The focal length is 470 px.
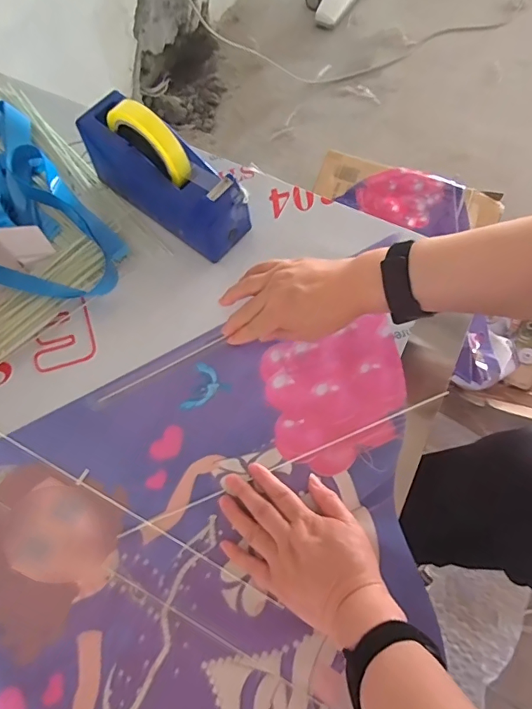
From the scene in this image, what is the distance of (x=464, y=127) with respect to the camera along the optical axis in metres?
1.195

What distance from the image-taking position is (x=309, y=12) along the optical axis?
1338mm

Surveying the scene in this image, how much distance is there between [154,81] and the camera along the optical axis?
4.239 ft

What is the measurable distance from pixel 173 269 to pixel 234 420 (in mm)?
198

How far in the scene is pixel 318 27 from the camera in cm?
133.4

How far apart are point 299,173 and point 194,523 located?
2.944 feet

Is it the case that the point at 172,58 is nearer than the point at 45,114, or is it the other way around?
the point at 45,114

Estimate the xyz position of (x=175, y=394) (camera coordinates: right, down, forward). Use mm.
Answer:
(-97, 43, 508)

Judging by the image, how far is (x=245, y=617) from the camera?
42.8 centimetres

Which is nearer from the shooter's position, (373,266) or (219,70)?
(373,266)

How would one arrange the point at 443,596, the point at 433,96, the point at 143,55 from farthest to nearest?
the point at 433,96, the point at 143,55, the point at 443,596

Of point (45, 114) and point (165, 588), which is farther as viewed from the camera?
point (45, 114)

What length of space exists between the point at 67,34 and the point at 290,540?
0.974 meters

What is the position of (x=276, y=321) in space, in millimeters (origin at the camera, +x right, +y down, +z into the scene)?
(10, -33, 471)

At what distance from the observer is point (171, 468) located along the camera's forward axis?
48.0 cm

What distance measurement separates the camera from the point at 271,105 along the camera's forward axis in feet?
4.062

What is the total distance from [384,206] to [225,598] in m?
0.802

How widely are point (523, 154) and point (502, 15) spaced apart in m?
0.483

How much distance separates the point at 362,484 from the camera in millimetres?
470

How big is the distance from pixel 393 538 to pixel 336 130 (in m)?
1.106

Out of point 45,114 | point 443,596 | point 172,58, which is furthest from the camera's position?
point 172,58

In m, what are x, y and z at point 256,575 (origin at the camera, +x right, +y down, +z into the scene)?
(-0.009, 0.204, 0.438)

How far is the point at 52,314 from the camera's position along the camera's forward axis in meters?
0.542
